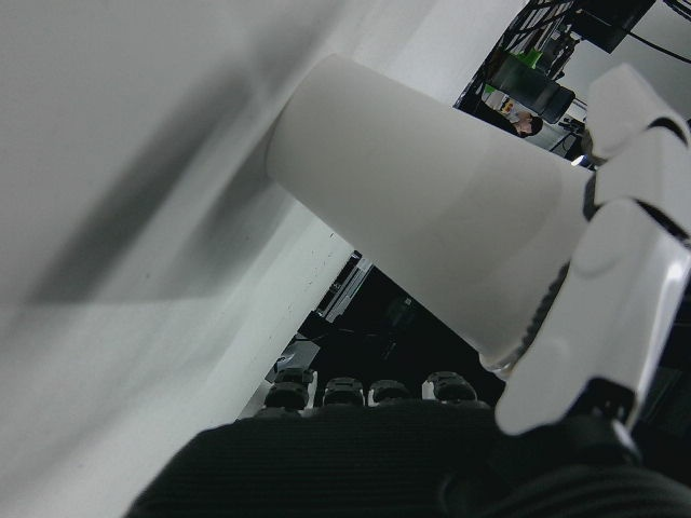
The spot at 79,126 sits ninety-one millimetres from the camera.
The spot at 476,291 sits one hundred forty-five millimetres from the camera.
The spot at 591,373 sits seventy-four millimetres from the camera.
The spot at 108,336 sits one hundred fifty-three millimetres from the camera.
